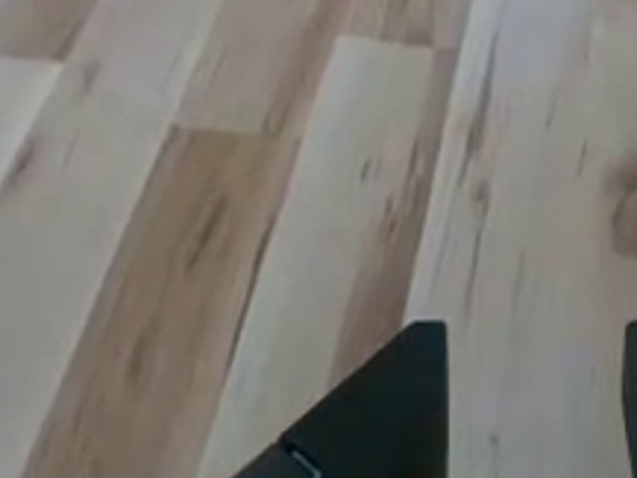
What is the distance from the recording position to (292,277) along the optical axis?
292 mm

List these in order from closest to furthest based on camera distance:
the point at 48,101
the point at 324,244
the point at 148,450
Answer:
the point at 148,450, the point at 324,244, the point at 48,101

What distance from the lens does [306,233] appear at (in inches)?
11.81

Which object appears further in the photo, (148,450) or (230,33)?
(230,33)

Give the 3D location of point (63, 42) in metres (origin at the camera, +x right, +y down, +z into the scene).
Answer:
(-0.089, -0.070, 0.353)

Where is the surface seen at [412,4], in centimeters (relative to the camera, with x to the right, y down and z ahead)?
(3.5, -8.7, 35.0)

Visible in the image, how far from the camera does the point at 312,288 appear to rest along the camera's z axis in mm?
289

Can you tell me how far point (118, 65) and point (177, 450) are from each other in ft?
0.474

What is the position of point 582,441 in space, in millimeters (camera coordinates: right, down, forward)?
(72, 56, 255)

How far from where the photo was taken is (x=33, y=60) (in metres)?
0.349

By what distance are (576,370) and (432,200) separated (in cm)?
7.2

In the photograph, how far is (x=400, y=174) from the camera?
1.012ft

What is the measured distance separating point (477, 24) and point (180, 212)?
0.415 feet

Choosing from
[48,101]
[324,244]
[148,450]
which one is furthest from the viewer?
[48,101]

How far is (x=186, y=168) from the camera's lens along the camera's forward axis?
318 millimetres

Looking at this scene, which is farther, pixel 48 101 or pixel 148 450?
pixel 48 101

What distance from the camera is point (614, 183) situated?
0.299m

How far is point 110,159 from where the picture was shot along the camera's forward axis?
1.059ft

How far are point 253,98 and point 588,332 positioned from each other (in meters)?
0.139

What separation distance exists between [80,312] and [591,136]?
170 millimetres

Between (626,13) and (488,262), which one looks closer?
(488,262)

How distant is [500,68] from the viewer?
1.080 ft

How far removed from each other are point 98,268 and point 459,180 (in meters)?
0.114
